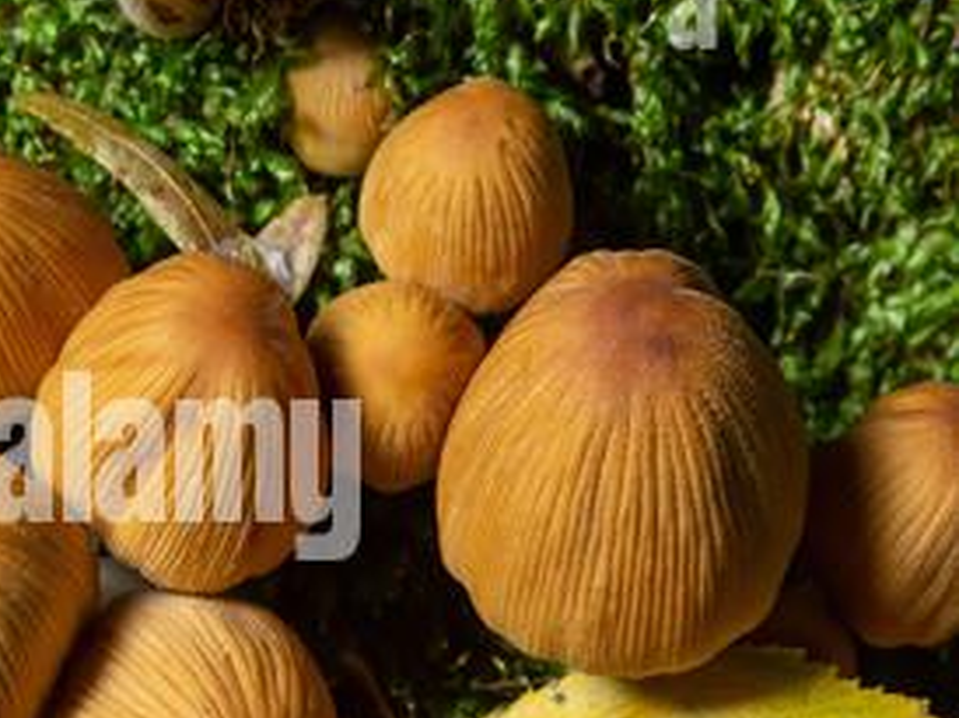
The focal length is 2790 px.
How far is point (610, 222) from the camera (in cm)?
23.1
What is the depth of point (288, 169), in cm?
23.4
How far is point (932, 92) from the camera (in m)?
0.226
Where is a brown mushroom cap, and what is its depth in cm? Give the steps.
Location: (624, 471)
Edges: (607, 674), (642, 253)
Size in the image = √((642 - 607)² + (674 - 253)²) = 422 px
Real size ≈ 3.0 cm
Depth = focal length × real size / size in the image = 2790 × 3.0 / 422 = 19.8 cm
